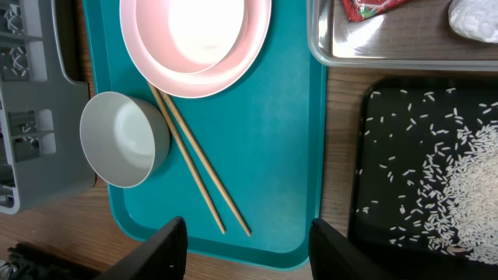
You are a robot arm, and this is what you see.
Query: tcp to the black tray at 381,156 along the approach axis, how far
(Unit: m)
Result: 0.154 m ahead.
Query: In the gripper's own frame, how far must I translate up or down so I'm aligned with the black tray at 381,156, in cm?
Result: In gripper coordinates, the vertical correction needed to align with the black tray at 381,156 is 5.1 cm down.
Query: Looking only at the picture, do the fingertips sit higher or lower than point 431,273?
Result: The fingertips are higher in the picture.
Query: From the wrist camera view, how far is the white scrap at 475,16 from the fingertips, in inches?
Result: 9.2 in.
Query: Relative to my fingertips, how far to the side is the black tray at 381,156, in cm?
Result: 13.6 cm to the right to line up with the black tray at 381,156.
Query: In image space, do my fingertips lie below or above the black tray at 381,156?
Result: The fingertips appear below the black tray at 381,156 in the photo.
